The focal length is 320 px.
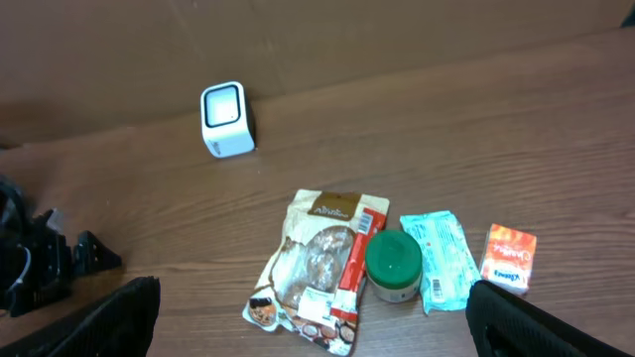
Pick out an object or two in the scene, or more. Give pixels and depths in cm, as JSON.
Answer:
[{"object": "red stick pack", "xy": [349, 267], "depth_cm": 41.9}, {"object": "orange box", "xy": [507, 257], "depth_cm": 39.0}, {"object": "green-lidded jar", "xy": [394, 263], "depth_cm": 36.3}, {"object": "brown snack bag", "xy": [316, 260], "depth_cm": 44.8}, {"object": "teal packet", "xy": [442, 259], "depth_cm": 41.1}, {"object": "white scanner", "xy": [226, 118], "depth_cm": 60.6}]

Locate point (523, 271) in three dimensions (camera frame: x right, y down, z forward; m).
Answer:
(0.247, 0.111, 0.377)

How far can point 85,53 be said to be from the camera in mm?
641

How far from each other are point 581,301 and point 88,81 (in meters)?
0.939

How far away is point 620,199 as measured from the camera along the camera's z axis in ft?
1.395

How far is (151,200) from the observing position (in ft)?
2.037

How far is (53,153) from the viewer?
793 mm

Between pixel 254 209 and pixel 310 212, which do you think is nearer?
pixel 310 212

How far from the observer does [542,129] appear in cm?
51.5

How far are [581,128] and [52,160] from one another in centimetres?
109.6

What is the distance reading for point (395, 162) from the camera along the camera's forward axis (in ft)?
1.783

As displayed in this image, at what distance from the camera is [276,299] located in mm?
433

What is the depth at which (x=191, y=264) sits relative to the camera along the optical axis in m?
0.518

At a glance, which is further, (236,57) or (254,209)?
(236,57)

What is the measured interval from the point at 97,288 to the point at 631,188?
2.667 ft

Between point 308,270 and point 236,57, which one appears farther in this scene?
point 236,57

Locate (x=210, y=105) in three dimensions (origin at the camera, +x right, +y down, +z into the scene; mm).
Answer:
(-200, -138, 620)

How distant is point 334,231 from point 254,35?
0.407 meters
